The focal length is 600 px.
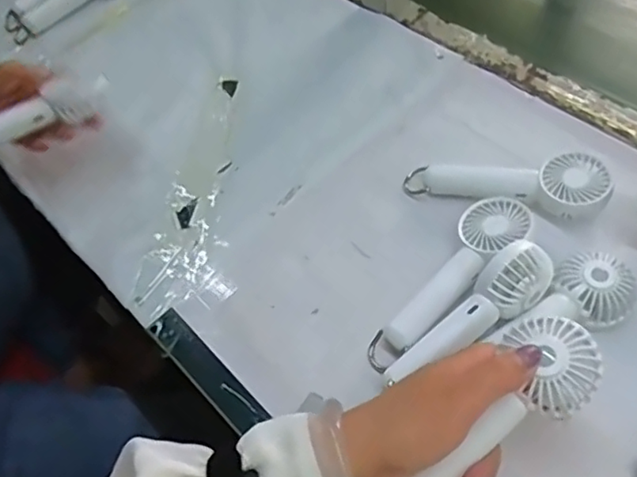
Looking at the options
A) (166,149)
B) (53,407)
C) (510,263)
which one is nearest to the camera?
(510,263)

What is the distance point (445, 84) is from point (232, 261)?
0.282 m

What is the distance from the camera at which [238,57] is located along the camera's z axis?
667 mm

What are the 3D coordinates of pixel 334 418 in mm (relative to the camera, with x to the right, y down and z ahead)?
(9, 100, 336)

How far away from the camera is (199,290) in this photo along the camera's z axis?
504mm

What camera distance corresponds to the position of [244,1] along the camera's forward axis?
72.4cm

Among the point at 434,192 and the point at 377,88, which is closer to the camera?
the point at 434,192

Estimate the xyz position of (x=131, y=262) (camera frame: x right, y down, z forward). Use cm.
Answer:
(-16.0, 2.0, 52.7)

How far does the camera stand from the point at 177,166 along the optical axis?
0.582 metres

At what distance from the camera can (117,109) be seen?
582 mm

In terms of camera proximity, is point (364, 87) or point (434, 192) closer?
point (434, 192)

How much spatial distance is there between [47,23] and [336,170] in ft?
1.435

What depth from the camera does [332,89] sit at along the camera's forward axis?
24.30 inches

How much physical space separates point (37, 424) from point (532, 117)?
58.9cm

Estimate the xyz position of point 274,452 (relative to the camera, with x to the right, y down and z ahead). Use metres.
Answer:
(-0.023, 0.114, 0.325)

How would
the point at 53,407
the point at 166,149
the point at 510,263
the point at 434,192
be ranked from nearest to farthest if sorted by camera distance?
the point at 510,263 → the point at 434,192 → the point at 166,149 → the point at 53,407

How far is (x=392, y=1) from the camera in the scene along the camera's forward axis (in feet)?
2.167

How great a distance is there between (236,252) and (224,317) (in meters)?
0.062

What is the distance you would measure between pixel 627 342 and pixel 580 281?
0.183 feet

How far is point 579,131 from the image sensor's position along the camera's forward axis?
1.802 feet

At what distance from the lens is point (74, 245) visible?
1.751 ft

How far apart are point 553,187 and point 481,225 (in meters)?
0.070

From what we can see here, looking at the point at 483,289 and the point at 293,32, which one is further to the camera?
the point at 293,32
